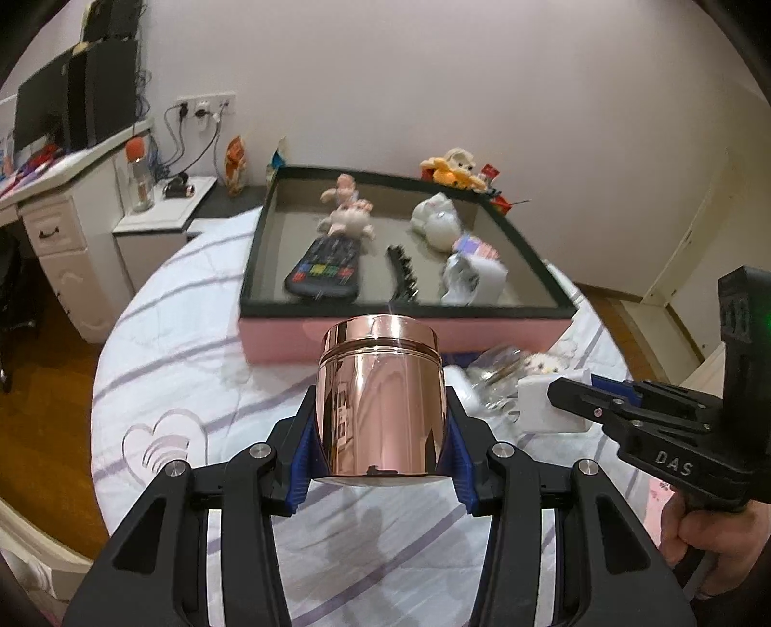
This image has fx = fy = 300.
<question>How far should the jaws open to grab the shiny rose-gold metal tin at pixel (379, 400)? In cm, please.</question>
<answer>Approximately 4.3 cm.</answer>
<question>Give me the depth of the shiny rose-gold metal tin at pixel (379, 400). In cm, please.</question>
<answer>Looks like 8.1 cm.</answer>
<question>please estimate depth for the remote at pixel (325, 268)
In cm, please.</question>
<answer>Its depth is about 18.9 cm.</answer>
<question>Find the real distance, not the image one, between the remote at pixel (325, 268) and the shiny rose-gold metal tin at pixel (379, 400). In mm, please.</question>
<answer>Best guess: 126 mm.</answer>
